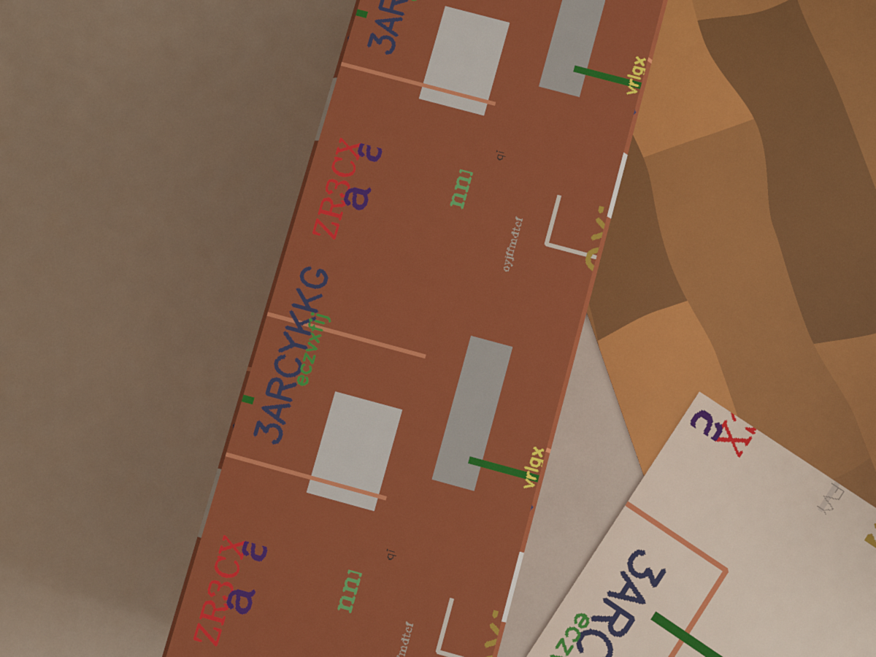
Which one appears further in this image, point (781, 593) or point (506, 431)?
point (781, 593)

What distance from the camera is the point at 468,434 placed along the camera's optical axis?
233mm

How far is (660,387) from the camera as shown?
39.4 centimetres

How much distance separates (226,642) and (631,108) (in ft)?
0.374

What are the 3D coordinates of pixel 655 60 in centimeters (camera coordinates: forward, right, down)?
(40.9, 6.4, -7.9)

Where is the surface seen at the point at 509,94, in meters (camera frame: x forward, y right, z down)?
(0.242, 0.013, -0.041)

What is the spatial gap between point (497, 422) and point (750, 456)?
6.96 inches

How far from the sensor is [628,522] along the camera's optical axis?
1.273 feet

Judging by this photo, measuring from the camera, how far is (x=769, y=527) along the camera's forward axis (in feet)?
1.271

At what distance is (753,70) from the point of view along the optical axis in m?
0.408

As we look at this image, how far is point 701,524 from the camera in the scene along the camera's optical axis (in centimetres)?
38.8

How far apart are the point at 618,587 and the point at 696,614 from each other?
0.075ft

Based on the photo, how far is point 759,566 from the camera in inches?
15.19

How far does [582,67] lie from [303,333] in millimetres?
67

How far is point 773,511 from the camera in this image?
388 millimetres

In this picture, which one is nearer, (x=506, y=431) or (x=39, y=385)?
(x=506, y=431)

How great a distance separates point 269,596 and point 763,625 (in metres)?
0.198

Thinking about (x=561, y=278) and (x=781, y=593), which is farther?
(x=781, y=593)

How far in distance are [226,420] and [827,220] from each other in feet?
0.598

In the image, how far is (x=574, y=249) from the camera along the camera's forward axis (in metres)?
0.238

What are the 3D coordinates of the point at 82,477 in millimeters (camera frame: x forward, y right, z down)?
(391, -101, 42)
